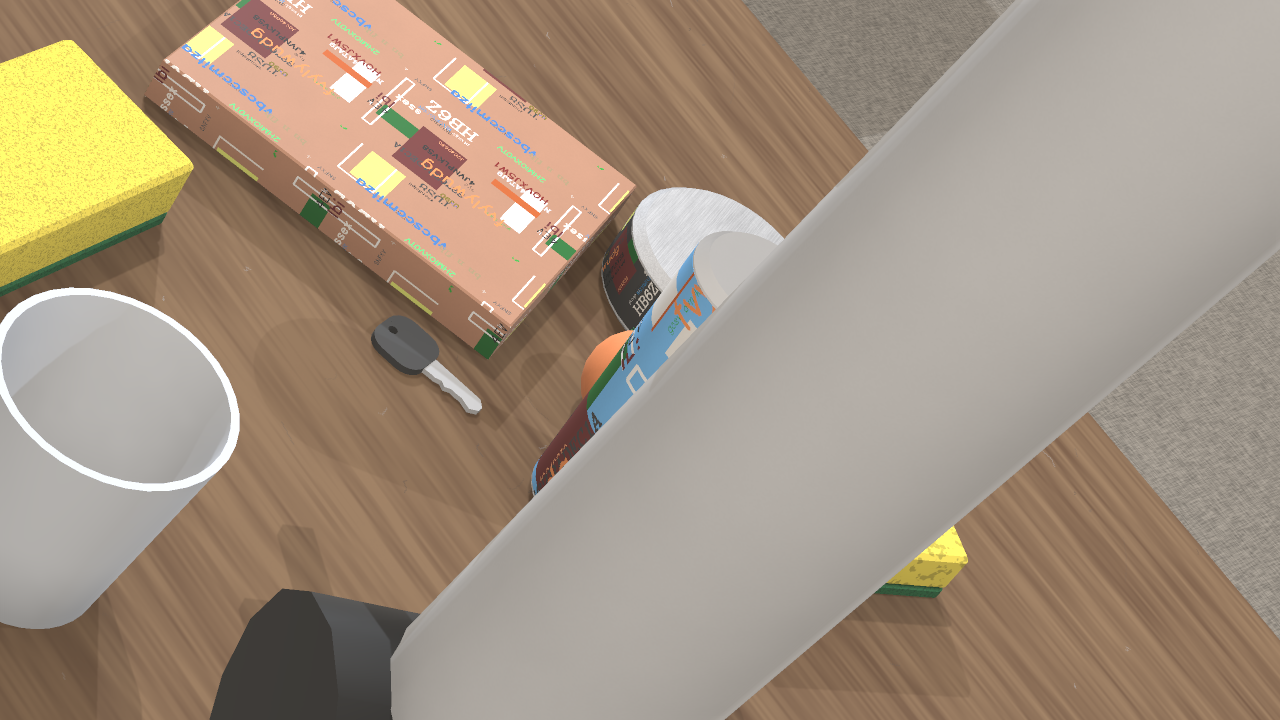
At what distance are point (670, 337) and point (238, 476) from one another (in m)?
0.161

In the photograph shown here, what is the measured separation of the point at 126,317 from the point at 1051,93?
0.443 m

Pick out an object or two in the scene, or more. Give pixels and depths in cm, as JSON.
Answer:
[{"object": "box", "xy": [397, 153], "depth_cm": 123.0}, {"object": "cup", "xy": [109, 421], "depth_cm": 102.1}]

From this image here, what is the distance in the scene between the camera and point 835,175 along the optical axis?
1413 millimetres

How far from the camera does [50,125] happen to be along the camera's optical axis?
112.1 centimetres

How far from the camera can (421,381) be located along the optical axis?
3.870 feet

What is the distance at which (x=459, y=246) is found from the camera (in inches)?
47.66

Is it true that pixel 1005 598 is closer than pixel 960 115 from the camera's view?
No

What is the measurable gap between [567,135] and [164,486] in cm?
38.7

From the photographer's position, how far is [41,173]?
1102mm

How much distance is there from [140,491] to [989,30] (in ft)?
1.219

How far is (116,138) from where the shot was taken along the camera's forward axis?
1.134m

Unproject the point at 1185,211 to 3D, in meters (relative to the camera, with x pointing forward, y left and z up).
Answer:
(0.631, -0.111, 0.030)

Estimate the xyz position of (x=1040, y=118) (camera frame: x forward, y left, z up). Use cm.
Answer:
(63.9, -8.3, 5.0)

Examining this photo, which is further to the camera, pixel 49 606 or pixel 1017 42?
pixel 49 606

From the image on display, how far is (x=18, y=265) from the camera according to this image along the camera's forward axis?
42.82 inches

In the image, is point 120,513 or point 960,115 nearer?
point 960,115

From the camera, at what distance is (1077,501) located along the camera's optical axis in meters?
1.338
